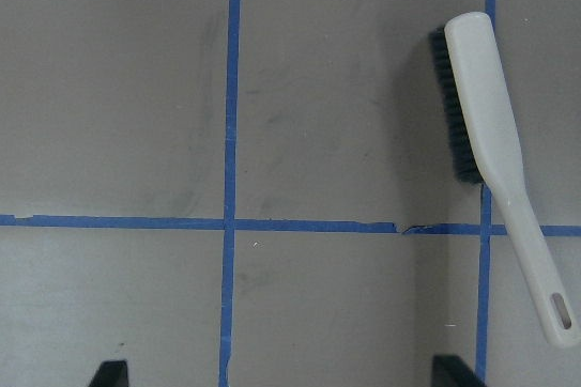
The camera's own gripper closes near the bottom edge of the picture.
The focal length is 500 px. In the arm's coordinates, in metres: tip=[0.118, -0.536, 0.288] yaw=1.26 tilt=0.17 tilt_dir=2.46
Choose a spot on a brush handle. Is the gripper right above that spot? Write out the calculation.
Brush handle: pixel (546, 290)
Going straight down, the gripper lands at: (238, 272)
Gap right in the picture ≈ 0.229 m
Gap up in the picture ≈ -0.011 m
Picture right, in the arm's axes = (cos(yaw), sin(yaw)) = (cos(1.26), sin(1.26)) = (0.306, 0.952)
Picture up, in the arm's axes = (-sin(yaw), cos(yaw)) = (-0.952, 0.306)
Move = gap right · picture right + gap up · picture up = 0.229 · (0.306, 0.952) + (-0.011) · (-0.952, 0.306) = (0.081, 0.215) m
Goal = tip + move = (0.118, -0.536) + (0.081, 0.215) = (0.199, -0.321) m
Length of the move = √(0.081² + 0.215²) = 0.230 m
Lined up (within 0.02 m)? 0.230 ≥ 0.02, so no
